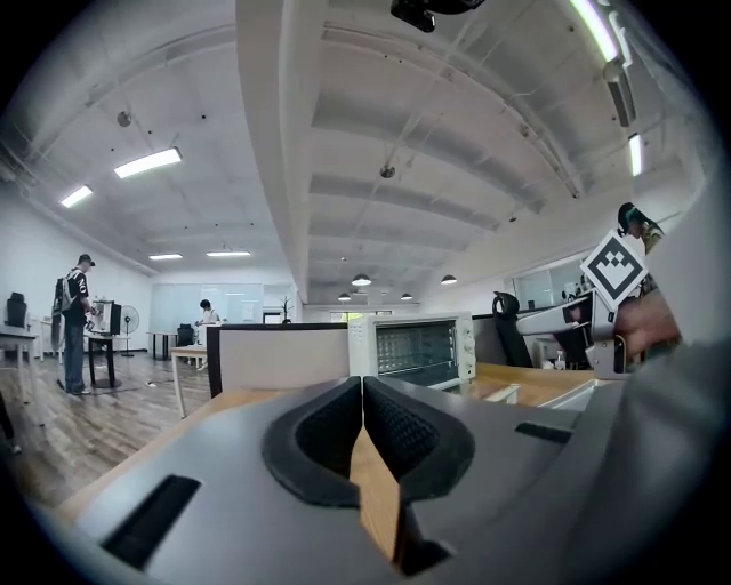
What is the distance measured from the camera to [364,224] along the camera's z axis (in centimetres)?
428.9

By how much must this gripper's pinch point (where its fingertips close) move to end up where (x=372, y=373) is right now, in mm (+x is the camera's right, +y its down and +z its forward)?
(27, 159, 329)

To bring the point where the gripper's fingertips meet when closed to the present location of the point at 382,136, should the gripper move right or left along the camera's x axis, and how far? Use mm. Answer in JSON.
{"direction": "right", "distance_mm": 299}

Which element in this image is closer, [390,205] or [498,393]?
[498,393]

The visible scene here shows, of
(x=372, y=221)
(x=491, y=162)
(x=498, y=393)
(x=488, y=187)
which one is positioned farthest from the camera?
(x=372, y=221)

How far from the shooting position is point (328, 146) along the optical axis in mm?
2158

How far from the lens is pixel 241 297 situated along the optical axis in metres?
4.338

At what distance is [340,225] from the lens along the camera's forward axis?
14.038 feet

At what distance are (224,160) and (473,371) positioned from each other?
3.877 meters

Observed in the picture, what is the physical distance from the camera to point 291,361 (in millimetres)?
638

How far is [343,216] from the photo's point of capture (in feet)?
12.864

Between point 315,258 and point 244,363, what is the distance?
519.1cm

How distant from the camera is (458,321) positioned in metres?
0.553

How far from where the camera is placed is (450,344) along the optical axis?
574mm

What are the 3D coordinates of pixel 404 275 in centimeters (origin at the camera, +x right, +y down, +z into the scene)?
(161.0, -65.9, 604.9)

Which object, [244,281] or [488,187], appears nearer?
[488,187]

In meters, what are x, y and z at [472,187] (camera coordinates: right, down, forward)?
(2.376, -2.256, 2.927)

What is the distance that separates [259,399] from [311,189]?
11.540ft

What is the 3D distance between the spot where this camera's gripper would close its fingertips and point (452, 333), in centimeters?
56.6

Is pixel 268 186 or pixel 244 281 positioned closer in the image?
pixel 268 186

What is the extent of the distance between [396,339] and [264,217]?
4354mm

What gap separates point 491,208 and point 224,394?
5.508 meters

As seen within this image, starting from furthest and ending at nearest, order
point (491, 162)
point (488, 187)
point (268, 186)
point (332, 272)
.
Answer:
point (332, 272), point (488, 187), point (491, 162), point (268, 186)

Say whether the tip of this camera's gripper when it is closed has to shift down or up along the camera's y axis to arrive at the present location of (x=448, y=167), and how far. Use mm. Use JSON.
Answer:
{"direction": "up", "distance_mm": 2237}

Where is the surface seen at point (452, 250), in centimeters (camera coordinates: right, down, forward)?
(307.1, -144.1, 520.9)

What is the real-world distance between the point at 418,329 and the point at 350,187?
330.7 cm

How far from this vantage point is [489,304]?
4.707 meters
